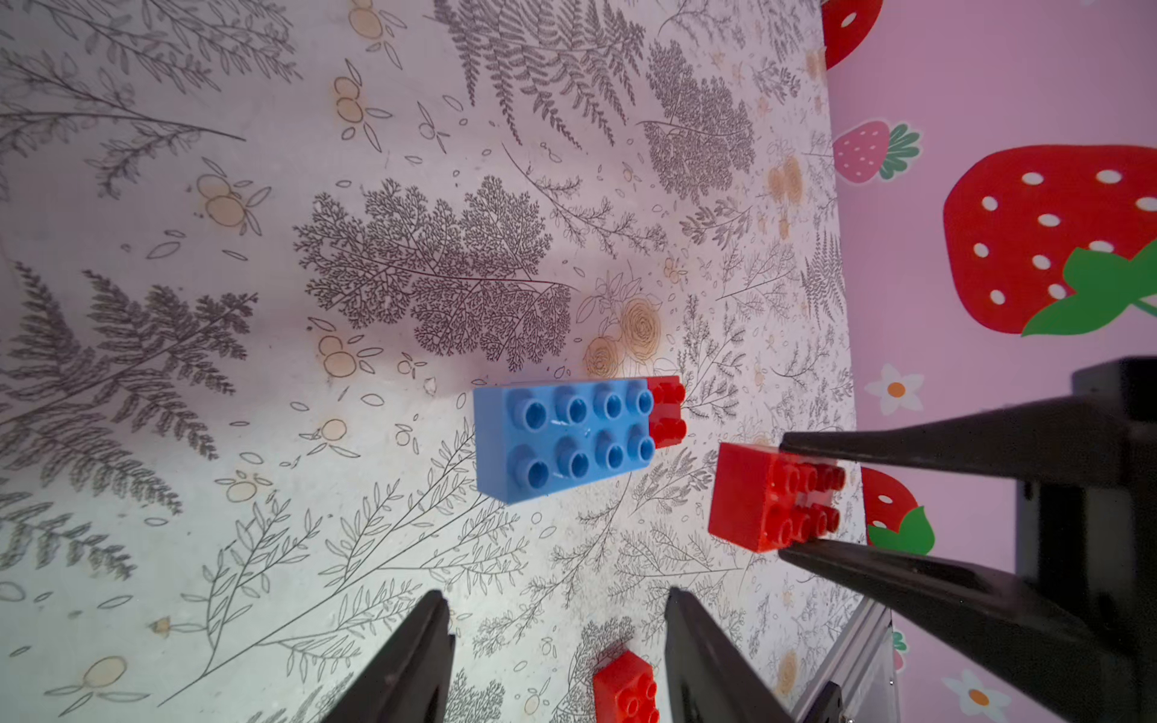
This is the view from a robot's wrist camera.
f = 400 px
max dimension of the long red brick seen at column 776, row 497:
0.050m
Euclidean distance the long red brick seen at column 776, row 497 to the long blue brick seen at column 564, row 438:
0.079m
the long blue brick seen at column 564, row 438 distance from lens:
0.129m
